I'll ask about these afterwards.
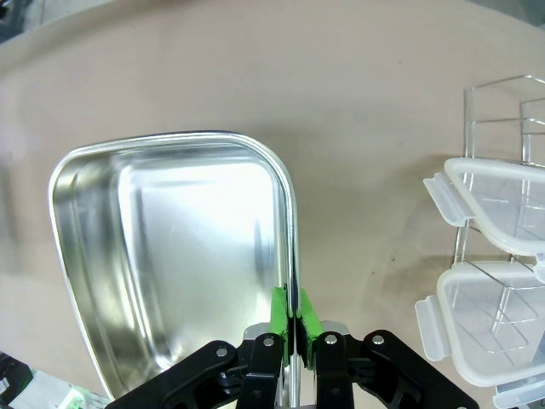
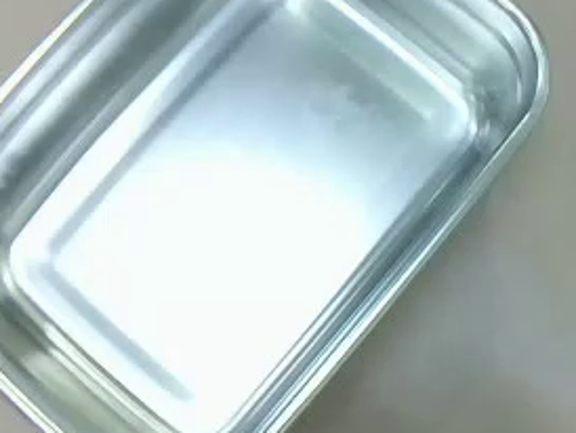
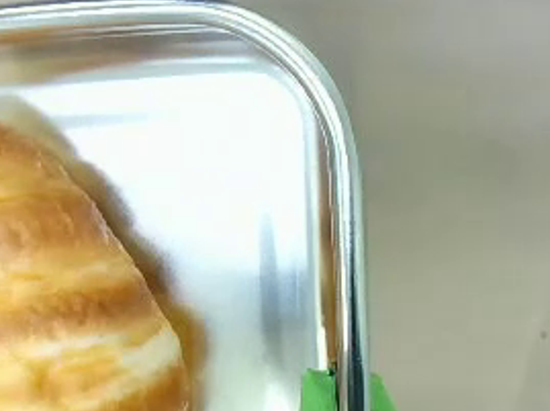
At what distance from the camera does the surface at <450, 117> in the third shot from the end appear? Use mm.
Around 278 millimetres.

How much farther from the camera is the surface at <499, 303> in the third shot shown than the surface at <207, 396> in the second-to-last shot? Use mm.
62 millimetres.

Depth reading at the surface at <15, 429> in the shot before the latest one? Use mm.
Around 256 millimetres.

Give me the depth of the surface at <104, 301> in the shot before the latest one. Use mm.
Around 262 millimetres.

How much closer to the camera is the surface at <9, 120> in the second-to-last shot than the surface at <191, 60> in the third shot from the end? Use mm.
63 millimetres.

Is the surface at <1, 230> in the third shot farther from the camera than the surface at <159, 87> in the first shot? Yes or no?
No.

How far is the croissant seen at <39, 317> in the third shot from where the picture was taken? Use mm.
Around 160 millimetres.

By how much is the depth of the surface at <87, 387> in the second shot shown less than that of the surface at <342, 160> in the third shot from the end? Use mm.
43 millimetres.

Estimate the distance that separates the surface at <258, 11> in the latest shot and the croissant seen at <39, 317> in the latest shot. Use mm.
Around 183 millimetres.

